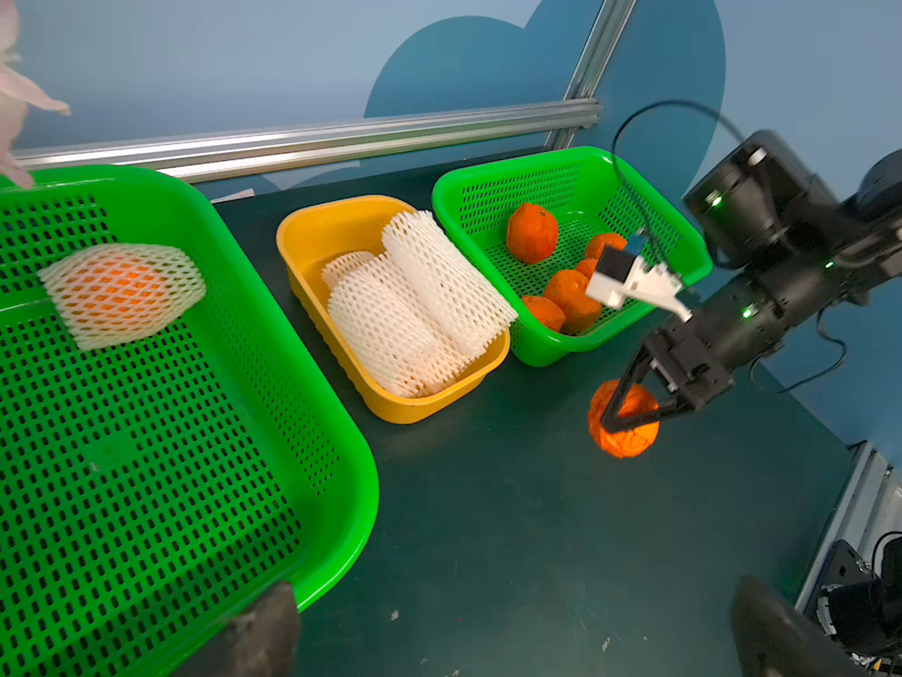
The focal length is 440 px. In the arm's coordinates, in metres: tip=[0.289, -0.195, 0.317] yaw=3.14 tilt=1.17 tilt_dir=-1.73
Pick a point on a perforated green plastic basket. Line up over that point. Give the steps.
Perforated green plastic basket: pixel (124, 483)
Going straight down, the gripper lands at: (373, 664)
Error right in the picture ~ -0.198 m
Error up in the picture ~ 0.098 m
Picture right, in the arm's axes = (cos(yaw), sin(yaw)) = (cos(3.14), sin(3.14)) = (-1.000, 0.002)
Picture up, in the arm's axes = (-sin(yaw), cos(yaw)) = (-0.002, -1.000)
Move = error right * picture right + error up * picture up = -0.198 * (-1.000, 0.002) + 0.098 * (-0.002, -1.000) = (0.198, -0.098) m
New position = tip + move = (0.289, -0.195) + (0.198, -0.098) = (0.487, -0.293) m
Length of the move = sqrt(0.198**2 + (-0.098)**2) = 0.221 m
Lined up already (within 0.02 m)? 0.221 >= 0.02, so no
